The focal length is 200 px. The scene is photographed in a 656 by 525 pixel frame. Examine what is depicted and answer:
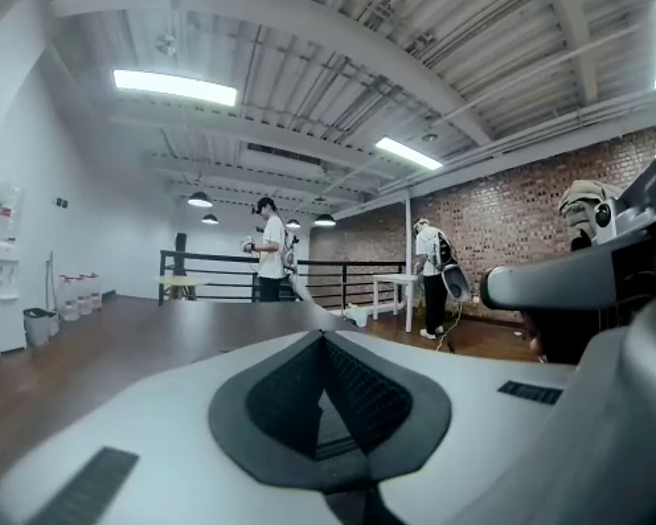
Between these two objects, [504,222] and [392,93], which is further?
[504,222]

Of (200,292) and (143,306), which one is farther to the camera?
(200,292)

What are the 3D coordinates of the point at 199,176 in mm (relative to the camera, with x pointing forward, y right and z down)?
(3568, -2819, -1787)

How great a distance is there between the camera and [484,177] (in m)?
2.889

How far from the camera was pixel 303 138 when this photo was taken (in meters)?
2.897

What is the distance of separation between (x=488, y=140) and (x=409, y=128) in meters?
1.283

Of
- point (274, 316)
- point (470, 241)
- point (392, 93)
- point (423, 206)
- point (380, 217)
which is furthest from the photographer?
point (380, 217)

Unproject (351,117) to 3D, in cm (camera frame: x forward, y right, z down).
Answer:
(245.0, 36.5, -214.1)

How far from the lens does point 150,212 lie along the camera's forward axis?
3617 millimetres

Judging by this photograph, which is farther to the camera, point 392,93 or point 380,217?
point 380,217

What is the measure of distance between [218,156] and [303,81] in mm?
2819

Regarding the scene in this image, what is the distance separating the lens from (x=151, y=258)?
4.008 meters

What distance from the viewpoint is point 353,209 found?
5883 mm

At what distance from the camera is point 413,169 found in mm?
4062

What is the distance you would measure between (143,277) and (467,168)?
290.55 inches

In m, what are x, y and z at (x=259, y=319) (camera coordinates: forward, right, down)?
(0.902, -0.314, 0.272)

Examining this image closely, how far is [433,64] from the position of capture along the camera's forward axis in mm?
1374

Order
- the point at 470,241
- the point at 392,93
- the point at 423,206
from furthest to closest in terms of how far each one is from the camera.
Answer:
the point at 423,206 > the point at 470,241 > the point at 392,93

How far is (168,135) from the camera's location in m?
2.567

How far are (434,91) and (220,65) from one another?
240.7 cm

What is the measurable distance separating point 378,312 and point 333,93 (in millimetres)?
3682

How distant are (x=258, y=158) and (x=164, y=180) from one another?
10.681 feet

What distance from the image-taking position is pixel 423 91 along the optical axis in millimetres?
1484
